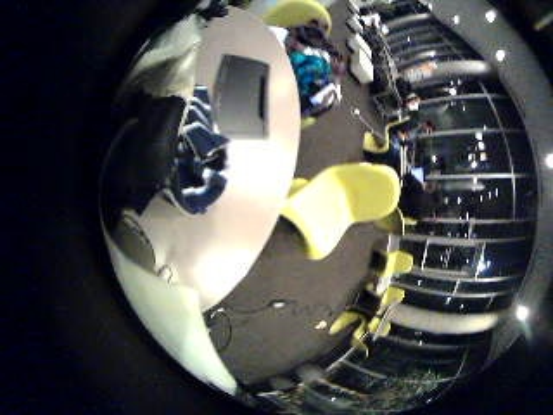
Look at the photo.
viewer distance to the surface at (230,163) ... 212 millimetres
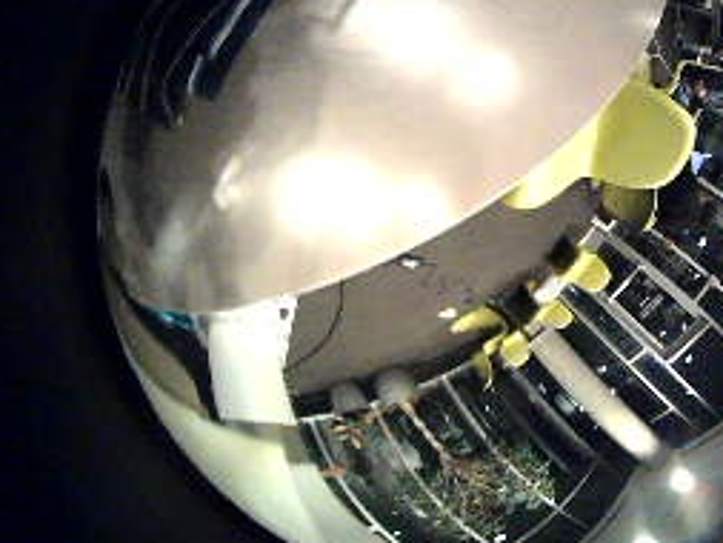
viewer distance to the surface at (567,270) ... 1711 millimetres
